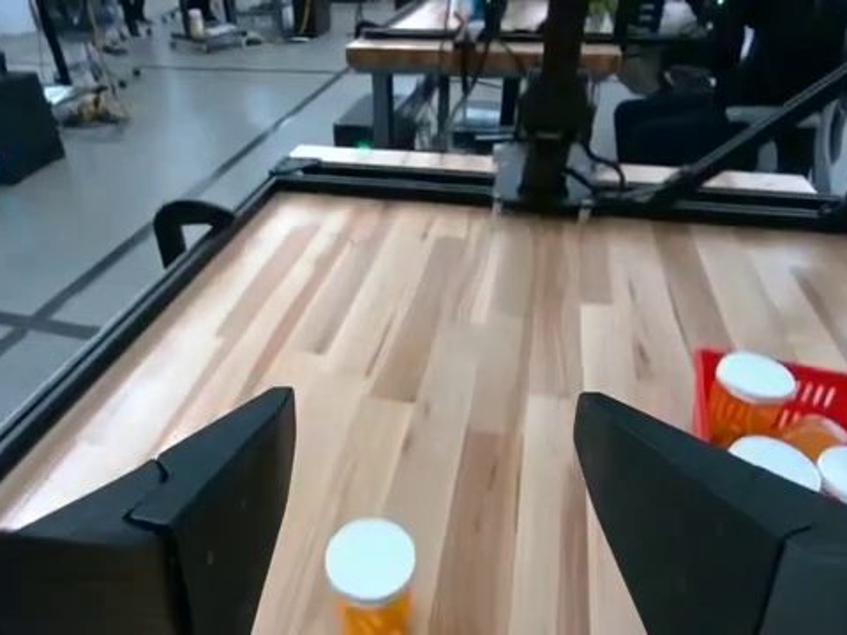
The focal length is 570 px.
Operator: Pulling a blind down over this picture from the top, which disappears first: the unlabeled orange pill bottle at pixel (754,381) or the white cap at pixel (371,552)?
Robot: The unlabeled orange pill bottle.
Operator: From the camera's view, if the gripper moved a little leftward, would the space between it and the unlabeled orange pill bottle at pixel (754,381) get smaller or larger?
Robot: Larger.
Operator: For a person facing the camera, which one is on their left, the unlabeled orange pill bottle at pixel (754,381) or the white cap at pixel (371,552)?
Robot: The unlabeled orange pill bottle.
